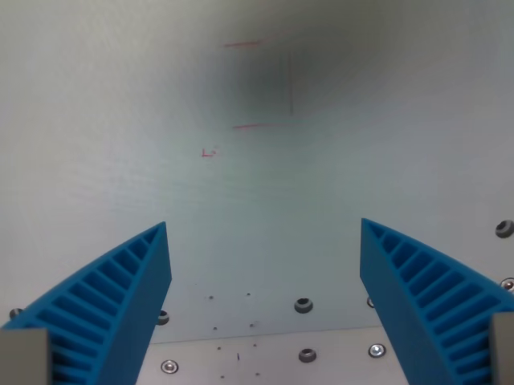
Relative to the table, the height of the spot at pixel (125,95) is 0.0 cm.
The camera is 40.0 cm above the table.
